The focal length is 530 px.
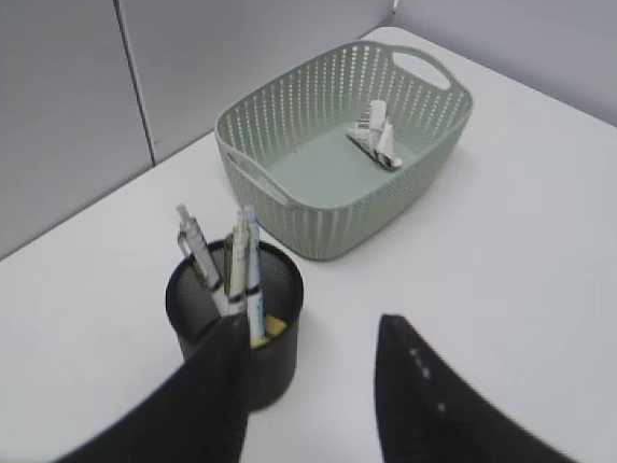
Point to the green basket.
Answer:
(311, 204)

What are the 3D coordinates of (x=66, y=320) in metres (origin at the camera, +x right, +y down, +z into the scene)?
(-0.187, 0.068, 0.412)

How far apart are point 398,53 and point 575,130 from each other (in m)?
0.210

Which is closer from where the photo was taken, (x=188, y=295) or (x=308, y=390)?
(x=188, y=295)

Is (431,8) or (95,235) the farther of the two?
(431,8)

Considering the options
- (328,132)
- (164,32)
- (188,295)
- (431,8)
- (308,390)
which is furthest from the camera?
(431,8)

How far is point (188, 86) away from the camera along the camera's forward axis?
0.499 meters

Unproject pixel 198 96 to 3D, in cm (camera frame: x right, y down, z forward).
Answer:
(-10.9, -13.4, 51.8)

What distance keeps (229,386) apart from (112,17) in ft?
1.256

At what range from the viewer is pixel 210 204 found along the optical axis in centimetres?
48.9

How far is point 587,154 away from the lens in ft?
1.800

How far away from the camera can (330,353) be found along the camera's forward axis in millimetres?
404

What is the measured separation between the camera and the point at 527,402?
38.8 cm

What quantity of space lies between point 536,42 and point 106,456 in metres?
0.676

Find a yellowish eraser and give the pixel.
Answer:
(276, 325)

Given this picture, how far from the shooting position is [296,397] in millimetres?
383

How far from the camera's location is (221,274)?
33.7 cm

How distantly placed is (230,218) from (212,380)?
39.7 cm

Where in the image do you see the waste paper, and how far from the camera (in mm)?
(377, 140), 527 mm

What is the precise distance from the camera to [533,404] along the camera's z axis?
1.271 feet
